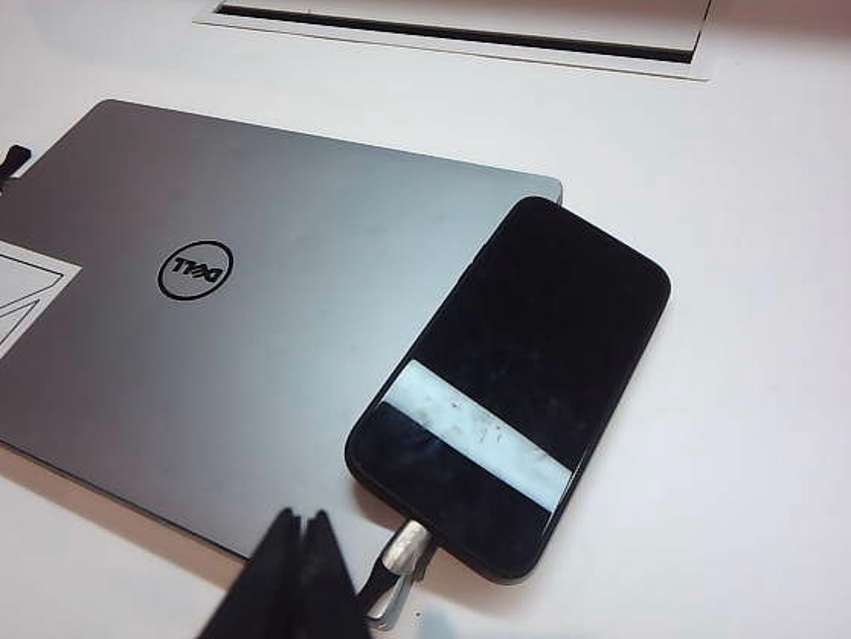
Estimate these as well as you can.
Suppose the black phone gets towed away from the silver laptop. Which side of the black phone is at the front, left or right?
=> right
To decrease the gap between the black phone and the silver laptop by moving only the black phone, do I sweep it left or right in the image?
=> left
